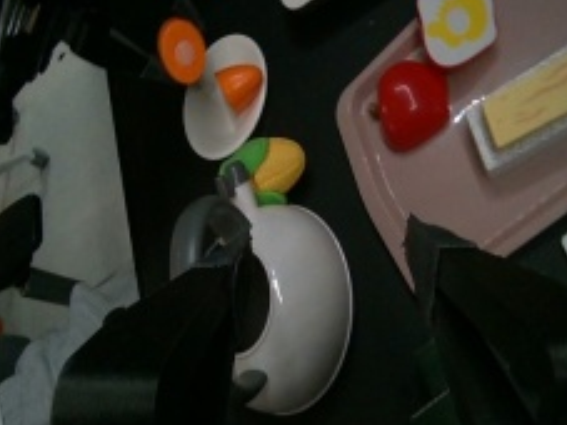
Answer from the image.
Say which is nearer to the lens: the tomato or the carrot. -> It looks like the tomato is nearer.
depth check: the egg vs the yellow block, which is farther -> Probably the egg.
Before the grasp: does the tomato fit within a 100 mm grip aperture? (yes/no) -> Yes.
how far away is the pink tray from the camera in this shot
In mm, please. No need to be exact. -> It's roughly 250 mm from the lens.
